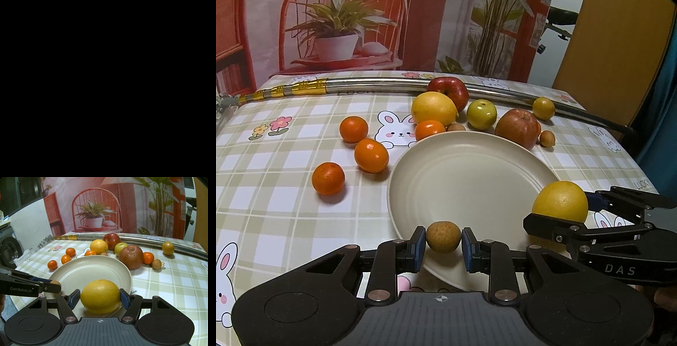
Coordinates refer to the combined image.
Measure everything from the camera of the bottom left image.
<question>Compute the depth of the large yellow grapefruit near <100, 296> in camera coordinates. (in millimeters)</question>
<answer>115 millimetres.</answer>
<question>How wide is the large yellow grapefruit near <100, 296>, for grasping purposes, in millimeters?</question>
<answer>54 millimetres.</answer>
